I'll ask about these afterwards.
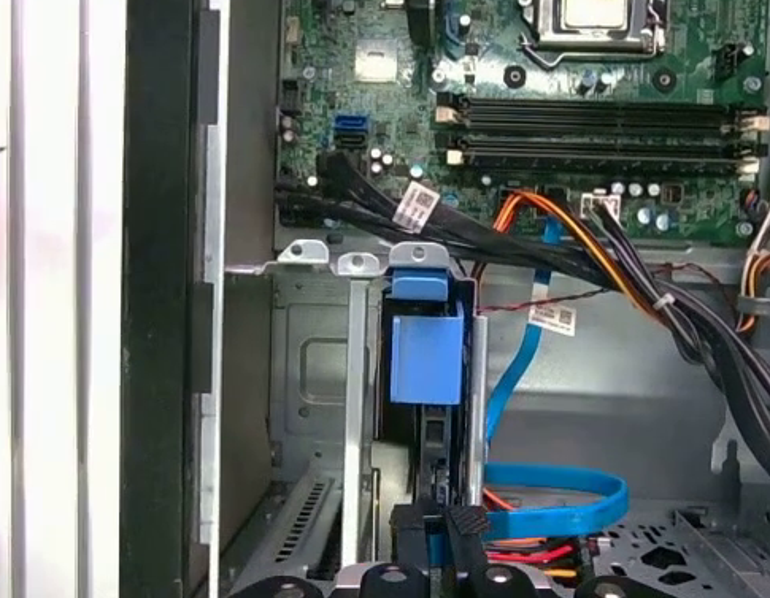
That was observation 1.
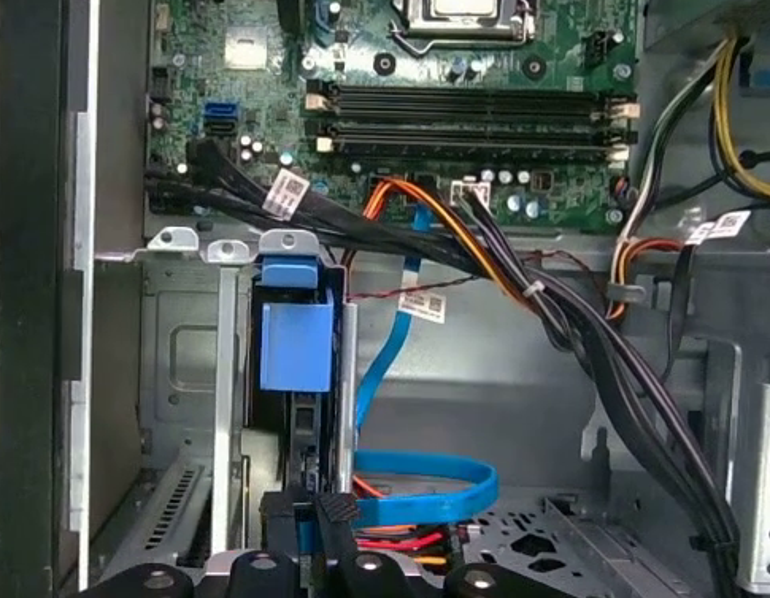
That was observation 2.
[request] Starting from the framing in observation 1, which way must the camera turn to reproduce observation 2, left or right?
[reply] Right.
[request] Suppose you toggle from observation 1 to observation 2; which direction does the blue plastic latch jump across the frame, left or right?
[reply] Left.
